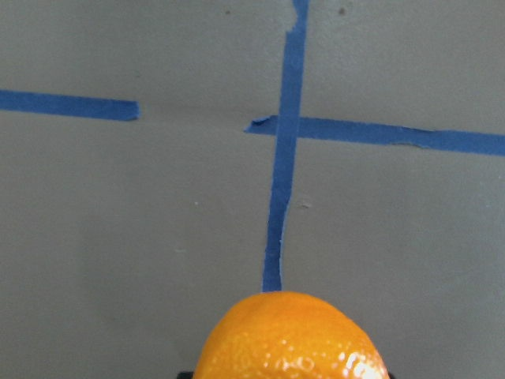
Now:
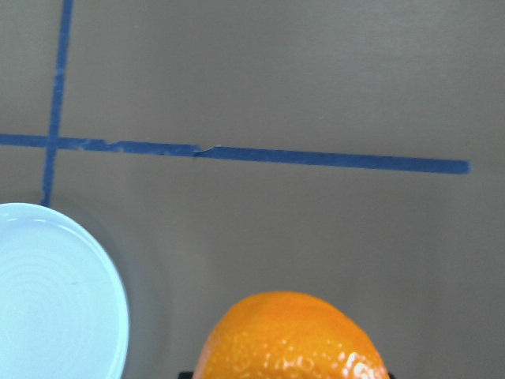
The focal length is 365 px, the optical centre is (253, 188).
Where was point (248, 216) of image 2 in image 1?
out of view
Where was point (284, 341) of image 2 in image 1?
moved
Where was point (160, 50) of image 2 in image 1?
out of view
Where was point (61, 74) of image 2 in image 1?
out of view
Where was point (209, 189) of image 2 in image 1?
out of view
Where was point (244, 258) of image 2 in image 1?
out of view
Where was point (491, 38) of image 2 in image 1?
out of view
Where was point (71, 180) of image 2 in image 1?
out of view
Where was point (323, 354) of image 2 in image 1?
moved
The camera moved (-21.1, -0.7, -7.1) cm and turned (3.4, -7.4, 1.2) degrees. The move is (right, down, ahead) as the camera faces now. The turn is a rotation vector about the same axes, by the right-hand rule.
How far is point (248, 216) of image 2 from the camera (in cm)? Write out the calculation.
In image 1: out of view, so can't triangulate
Depth ~ 28.1 cm
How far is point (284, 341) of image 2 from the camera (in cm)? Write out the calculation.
In image 1: it moved, so can't triangulate
Depth ~ 13.1 cm
